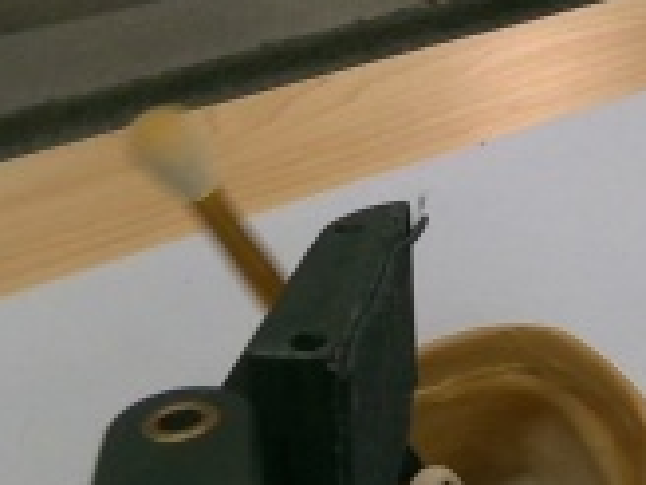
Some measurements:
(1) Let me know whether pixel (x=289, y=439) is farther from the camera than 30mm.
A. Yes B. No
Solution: A. Yes
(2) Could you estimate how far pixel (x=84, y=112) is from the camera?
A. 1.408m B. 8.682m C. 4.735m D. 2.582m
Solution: A. 1.408m
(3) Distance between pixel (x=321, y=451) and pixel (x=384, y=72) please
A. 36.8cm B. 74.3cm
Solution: A. 36.8cm
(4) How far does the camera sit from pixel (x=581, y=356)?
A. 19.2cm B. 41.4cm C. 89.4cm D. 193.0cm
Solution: A. 19.2cm
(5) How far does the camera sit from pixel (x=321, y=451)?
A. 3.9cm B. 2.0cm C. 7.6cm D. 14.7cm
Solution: C. 7.6cm
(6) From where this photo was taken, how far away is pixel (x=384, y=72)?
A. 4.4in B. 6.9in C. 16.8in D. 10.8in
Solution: C. 16.8in
